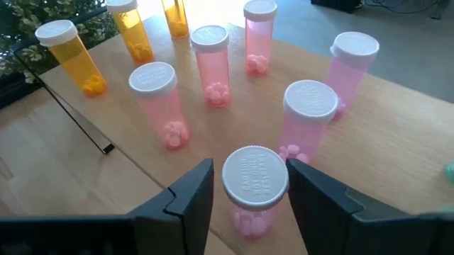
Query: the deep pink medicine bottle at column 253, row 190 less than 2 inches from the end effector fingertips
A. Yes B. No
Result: A.
